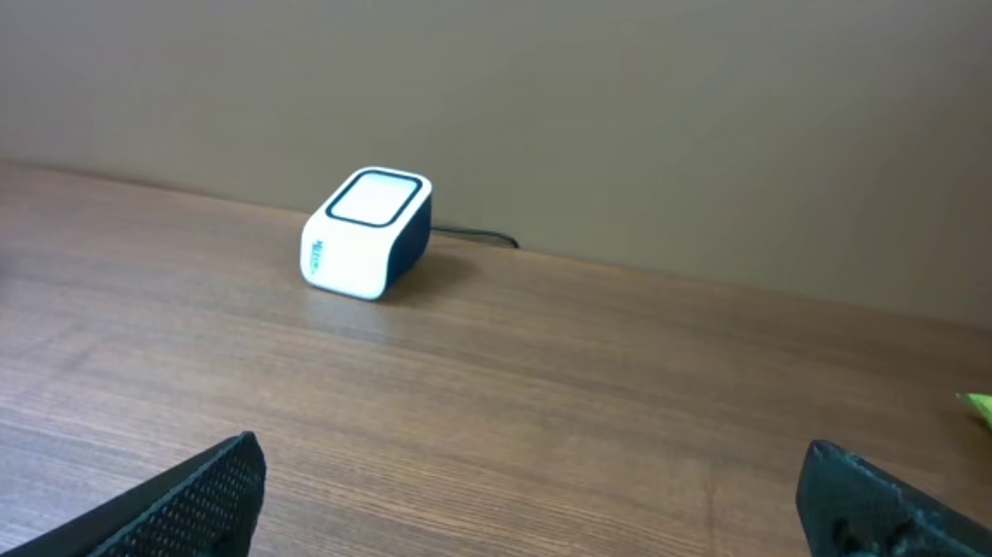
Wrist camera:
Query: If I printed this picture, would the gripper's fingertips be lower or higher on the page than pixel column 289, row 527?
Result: higher
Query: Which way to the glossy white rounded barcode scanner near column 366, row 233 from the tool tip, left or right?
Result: left
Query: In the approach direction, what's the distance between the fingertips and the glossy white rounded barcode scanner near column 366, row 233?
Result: about 38.9 centimetres
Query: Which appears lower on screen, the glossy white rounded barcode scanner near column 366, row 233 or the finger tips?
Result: the finger tips
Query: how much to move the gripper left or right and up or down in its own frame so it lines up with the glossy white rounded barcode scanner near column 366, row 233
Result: 14.9 centimetres left, then 11.4 centimetres down
